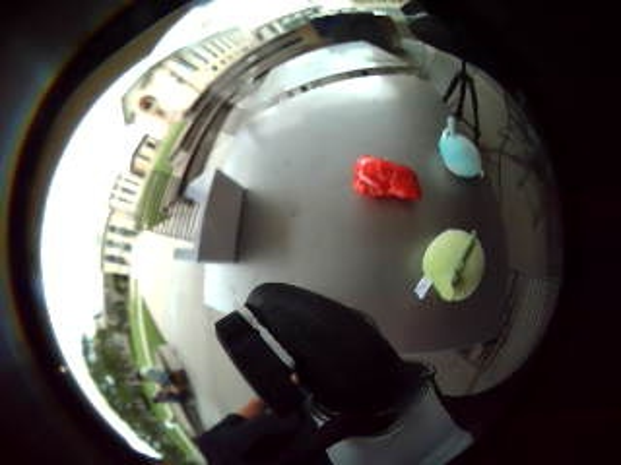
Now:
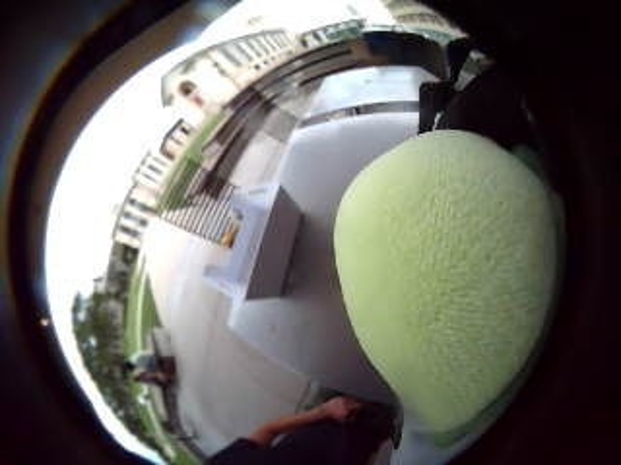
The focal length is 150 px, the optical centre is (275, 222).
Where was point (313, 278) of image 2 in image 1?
[257, 240]
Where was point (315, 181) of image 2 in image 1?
[255, 162]
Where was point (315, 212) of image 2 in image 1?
[257, 186]
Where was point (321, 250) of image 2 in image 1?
[261, 217]
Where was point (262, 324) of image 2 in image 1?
[227, 292]
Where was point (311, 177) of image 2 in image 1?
[252, 160]
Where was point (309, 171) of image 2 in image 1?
[251, 156]
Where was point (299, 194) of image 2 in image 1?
[244, 177]
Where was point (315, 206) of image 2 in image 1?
[255, 183]
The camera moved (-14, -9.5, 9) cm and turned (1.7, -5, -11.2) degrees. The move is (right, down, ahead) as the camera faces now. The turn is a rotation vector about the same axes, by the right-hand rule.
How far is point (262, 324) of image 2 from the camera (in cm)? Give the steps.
Match in image 1: (227, 292)
Lens distortion: too large to triangulate
Depth ≈ 43.0 cm
